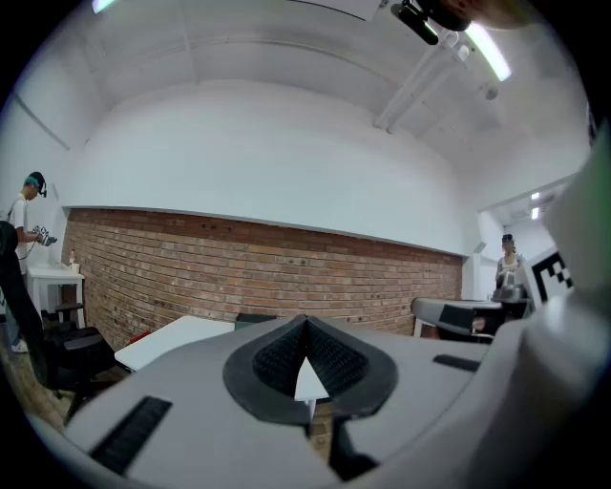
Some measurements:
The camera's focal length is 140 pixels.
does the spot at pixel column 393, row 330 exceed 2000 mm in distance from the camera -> No
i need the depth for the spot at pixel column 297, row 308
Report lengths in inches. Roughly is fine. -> Approximately 37 in
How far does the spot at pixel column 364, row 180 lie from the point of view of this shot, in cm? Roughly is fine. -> Approximately 111 cm
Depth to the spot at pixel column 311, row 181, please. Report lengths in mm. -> Approximately 981 mm
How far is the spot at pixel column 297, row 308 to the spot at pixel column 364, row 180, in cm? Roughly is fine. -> Approximately 114 cm
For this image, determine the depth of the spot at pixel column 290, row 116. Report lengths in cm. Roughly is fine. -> Approximately 106 cm
